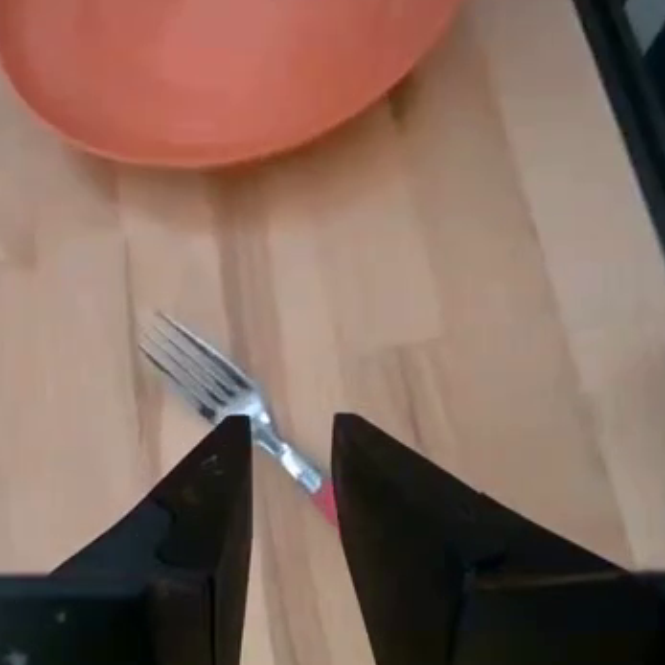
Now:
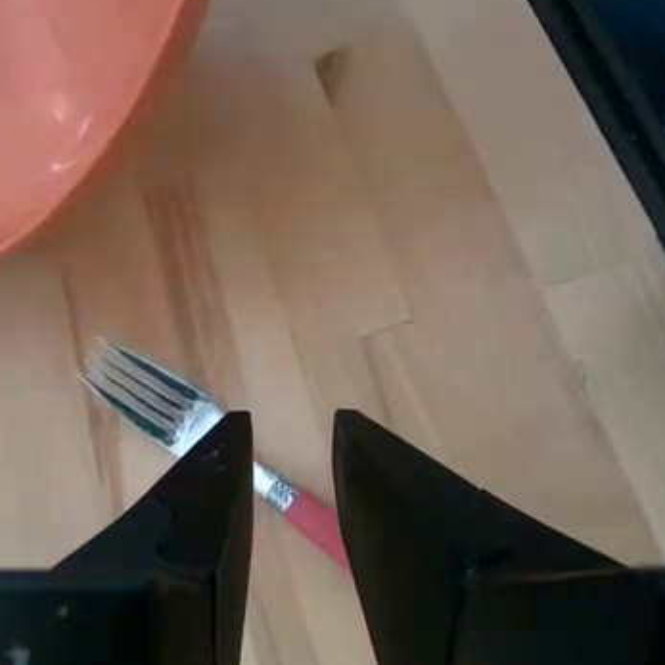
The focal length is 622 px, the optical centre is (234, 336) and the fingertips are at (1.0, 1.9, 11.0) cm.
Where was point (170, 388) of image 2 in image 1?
[218, 368]
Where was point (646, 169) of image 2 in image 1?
out of view
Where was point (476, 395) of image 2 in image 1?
[494, 412]
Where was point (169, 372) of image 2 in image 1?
[219, 353]
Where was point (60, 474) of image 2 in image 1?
[103, 430]
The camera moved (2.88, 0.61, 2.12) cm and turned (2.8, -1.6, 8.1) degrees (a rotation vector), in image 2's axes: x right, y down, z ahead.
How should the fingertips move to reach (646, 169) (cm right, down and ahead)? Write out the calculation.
Same point in image 1: out of view, so can't triangulate
Depth by eye: about 23.0 cm
Right of the camera: about 15.4 cm
Down from the camera: about -6.3 cm
Offset = (right, down, depth) - fingertips = (15.4, -6.3, 23.0) - (1.0, 1.9, 11.0) = (14.4, -8.2, 12.0) cm
Would the fingertips close on that exact spot? no
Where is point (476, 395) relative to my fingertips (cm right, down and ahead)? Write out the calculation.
Same point in image 1: (494, 412)
Lens distortion: small
Corrected for the turn = (494, 412) rotated by (-2.8, 1.6, -8.1) degrees = (527, 405)
Disparity in x = 527 - 476 = 51 px
Pixels from centre = 527 - 234 = 293 px
Depth = (focal length * move right - pixels from centre * move ahead) / disparity = (622 * 2.88 - 293 * 2.12) / 51 = (1791.36 - 621.16) / 51 = 1170.2 / 51 = 22.9 cm
Right of the camera = (x - centre x) * depth / focal length = (476 - 234) * 22.9 / 622 = 8.9 cm
Down from the camera = (y - centre y) * depth / focal length = (395 - 336) * 22.9 / 622 = 2.2 cm
Offset = (right, down, depth) - fingertips = (8.9, 2.2, 22.9) - (1.0, 1.9, 11.0) = (7.9, 0.3, 11.9) cm
Would the fingertips close on that exact spot? no
